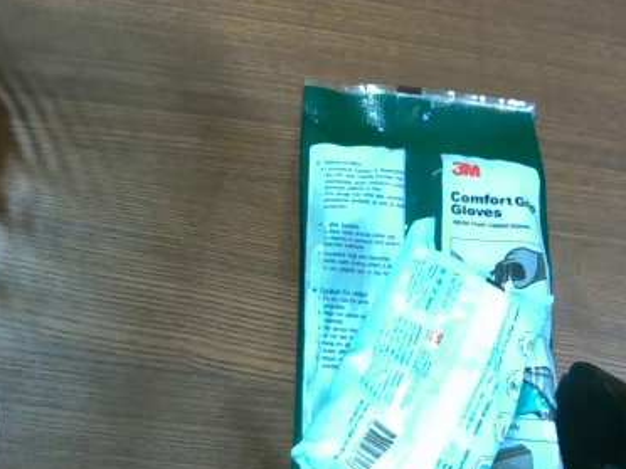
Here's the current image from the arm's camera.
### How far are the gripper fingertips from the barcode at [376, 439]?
Roughly 149 millimeters.

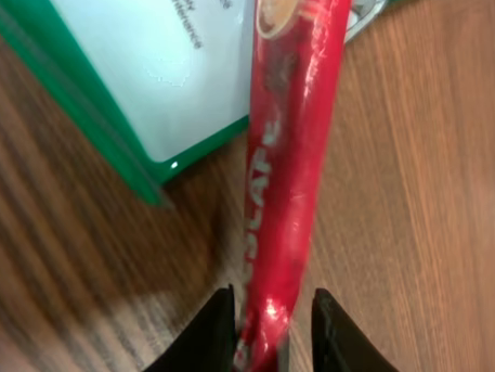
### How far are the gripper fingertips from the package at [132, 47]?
Roughly 72 millimeters.

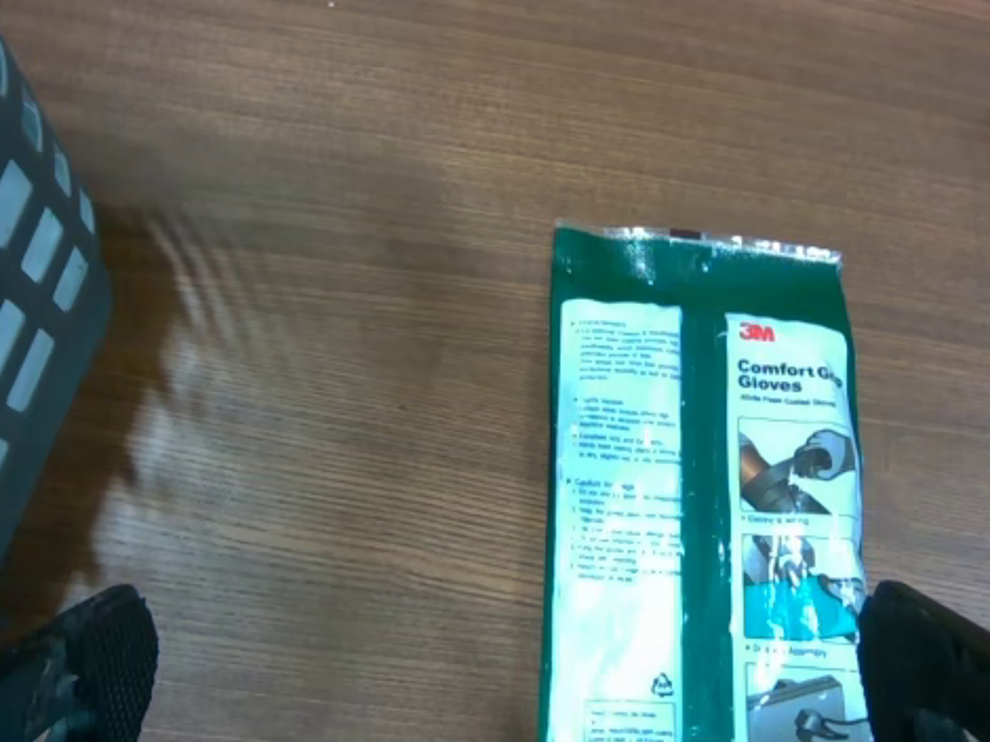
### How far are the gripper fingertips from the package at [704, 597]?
Roughly 184 millimeters.

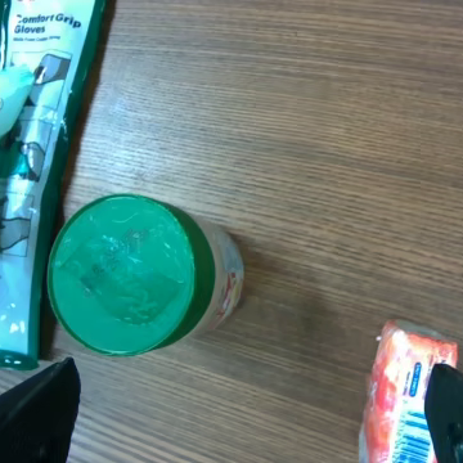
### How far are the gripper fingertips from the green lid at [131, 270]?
Roughly 89 millimeters.

